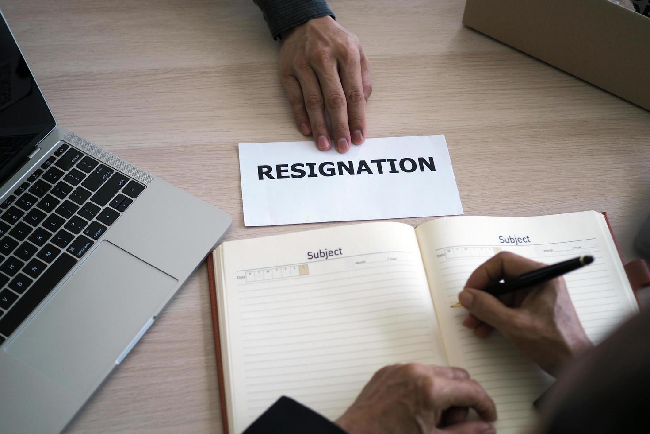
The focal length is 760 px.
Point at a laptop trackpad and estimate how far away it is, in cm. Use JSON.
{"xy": [92, 317], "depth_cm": 62.3}
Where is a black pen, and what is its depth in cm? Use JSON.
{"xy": [536, 277], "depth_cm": 59.6}
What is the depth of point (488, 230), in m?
0.684
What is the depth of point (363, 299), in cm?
64.1
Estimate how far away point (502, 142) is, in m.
0.771
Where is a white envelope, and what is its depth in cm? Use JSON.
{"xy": [346, 180], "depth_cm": 73.2}
